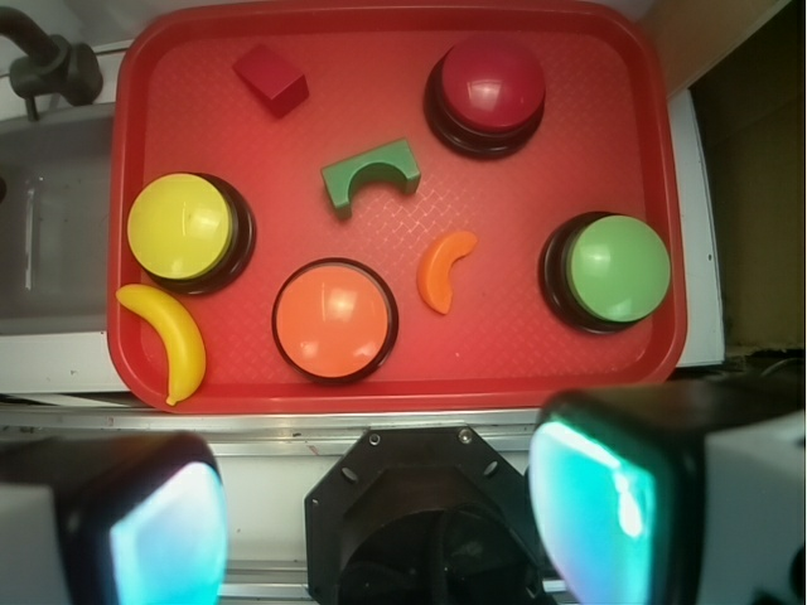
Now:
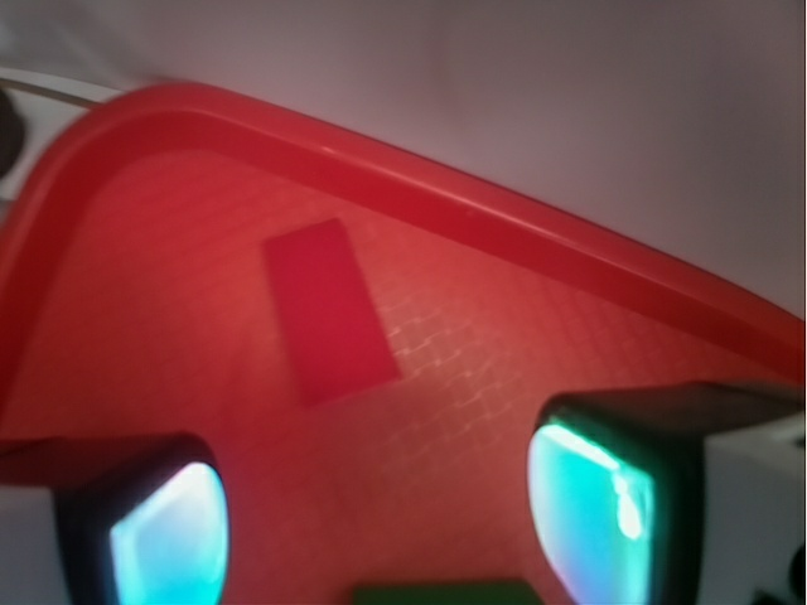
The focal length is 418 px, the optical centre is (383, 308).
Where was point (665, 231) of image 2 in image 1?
out of view
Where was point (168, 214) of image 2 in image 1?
[190, 80]
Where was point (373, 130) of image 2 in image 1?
out of view
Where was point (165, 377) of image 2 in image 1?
[217, 146]
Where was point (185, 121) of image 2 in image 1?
[183, 34]
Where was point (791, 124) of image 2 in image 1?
out of view
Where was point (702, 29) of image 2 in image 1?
out of view
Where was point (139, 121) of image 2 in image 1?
[161, 42]
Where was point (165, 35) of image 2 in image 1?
out of view
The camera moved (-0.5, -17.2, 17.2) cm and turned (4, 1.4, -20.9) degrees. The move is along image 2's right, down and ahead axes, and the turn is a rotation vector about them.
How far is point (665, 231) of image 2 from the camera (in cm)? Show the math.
Same point in image 1: out of view, so can't triangulate
Depth by eye: about 15.8 cm
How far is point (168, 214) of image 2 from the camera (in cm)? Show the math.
Same point in image 1: (190, 80)
Lens distortion: too large to triangulate
Depth by eye: about 16.9 cm
